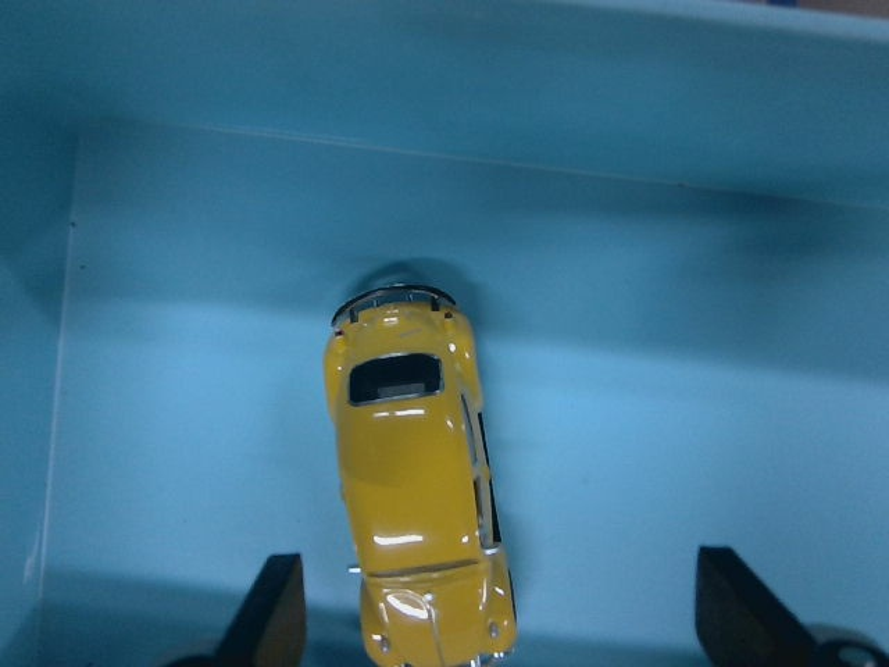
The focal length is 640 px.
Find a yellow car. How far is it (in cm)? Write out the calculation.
Position in the image: (399, 360)
Edges: (342, 490), (487, 467)
Size in the image = √((487 − 342)² + (490 − 467)²) = 147 px
True size ≈ 4.3 cm
Distance = focal length × true size / size in the image = 640 × 4.3 / 147 = 18.7 cm
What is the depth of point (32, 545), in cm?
21.9
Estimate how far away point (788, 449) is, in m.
0.215
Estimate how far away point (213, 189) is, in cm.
21.4
